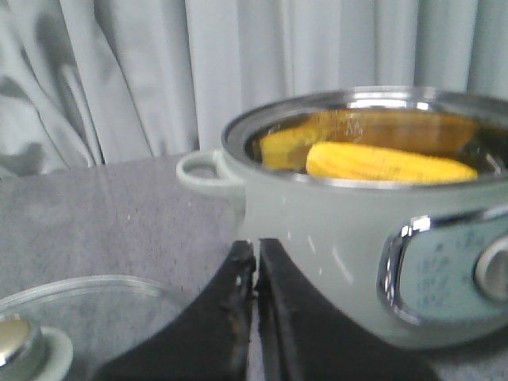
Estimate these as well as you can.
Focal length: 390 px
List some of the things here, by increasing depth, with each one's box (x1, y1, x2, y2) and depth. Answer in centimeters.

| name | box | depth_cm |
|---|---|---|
| glass lid | [0, 275, 188, 381] | 33.6 |
| yellow corn cob | [306, 142, 478, 183] | 36.7 |
| gray curtain | [0, 0, 508, 177] | 61.1 |

